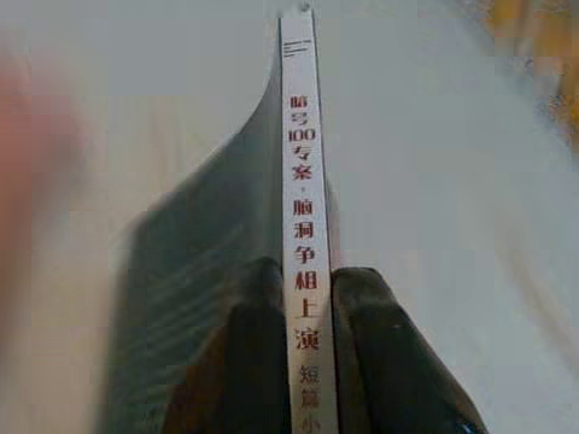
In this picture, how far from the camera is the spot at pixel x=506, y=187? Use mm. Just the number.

534

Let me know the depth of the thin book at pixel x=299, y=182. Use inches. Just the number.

4.0

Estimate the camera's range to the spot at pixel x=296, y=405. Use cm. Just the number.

7.5

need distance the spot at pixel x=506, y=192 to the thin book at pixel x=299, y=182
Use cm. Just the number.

48.4

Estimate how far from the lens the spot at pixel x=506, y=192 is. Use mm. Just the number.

528

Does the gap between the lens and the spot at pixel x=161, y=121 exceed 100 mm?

yes

